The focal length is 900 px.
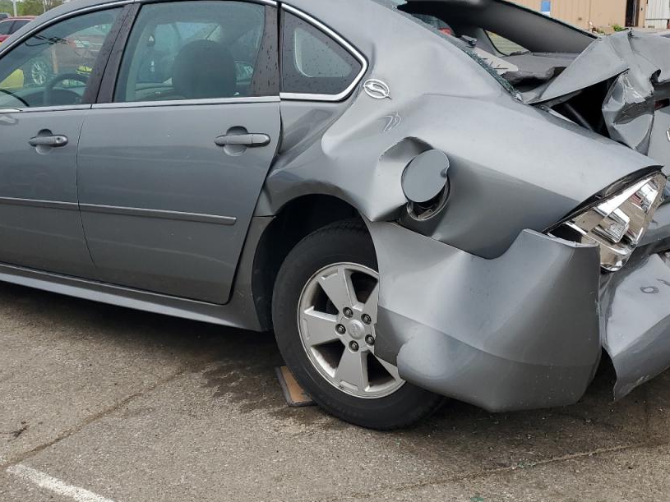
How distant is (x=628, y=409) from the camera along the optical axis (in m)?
3.39

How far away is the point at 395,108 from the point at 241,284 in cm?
97

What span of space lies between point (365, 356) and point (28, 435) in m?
1.29

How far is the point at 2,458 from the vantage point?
10.4 ft

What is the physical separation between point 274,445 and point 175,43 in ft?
5.64

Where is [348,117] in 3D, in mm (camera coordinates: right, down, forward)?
(48, -464, 3124)

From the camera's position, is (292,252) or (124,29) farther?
(124,29)

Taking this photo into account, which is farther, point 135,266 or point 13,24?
point 13,24

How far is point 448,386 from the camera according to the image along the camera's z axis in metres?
2.80

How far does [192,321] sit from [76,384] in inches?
32.9

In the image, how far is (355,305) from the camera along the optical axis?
10.3 feet

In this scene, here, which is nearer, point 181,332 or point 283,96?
point 283,96

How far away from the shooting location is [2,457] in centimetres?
318

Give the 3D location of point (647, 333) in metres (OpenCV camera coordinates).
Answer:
(0.96, 0.25, 2.80)

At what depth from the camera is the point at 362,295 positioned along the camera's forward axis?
315cm

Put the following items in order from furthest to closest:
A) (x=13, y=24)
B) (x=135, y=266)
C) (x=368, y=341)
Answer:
(x=13, y=24)
(x=135, y=266)
(x=368, y=341)

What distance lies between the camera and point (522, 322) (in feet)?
8.74

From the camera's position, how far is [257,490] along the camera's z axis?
2913 millimetres

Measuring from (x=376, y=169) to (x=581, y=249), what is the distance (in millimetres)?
716

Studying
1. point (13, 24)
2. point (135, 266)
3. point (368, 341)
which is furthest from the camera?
point (13, 24)

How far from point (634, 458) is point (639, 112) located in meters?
1.15

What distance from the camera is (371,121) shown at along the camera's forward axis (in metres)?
3.05

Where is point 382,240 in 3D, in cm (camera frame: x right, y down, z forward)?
(15, -4, 293)
